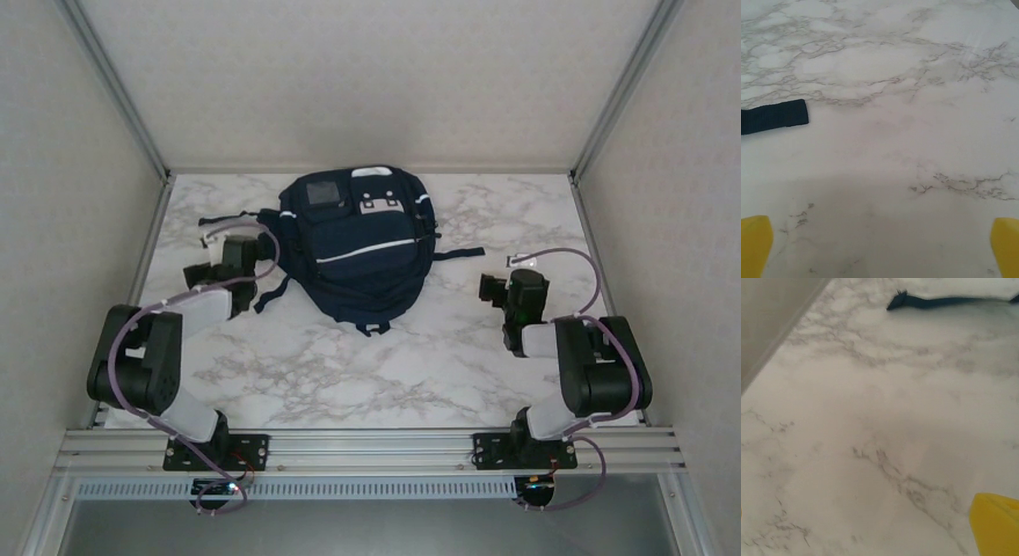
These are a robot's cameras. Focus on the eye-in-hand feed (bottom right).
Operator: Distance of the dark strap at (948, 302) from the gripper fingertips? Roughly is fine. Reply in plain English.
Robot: It's 213mm.
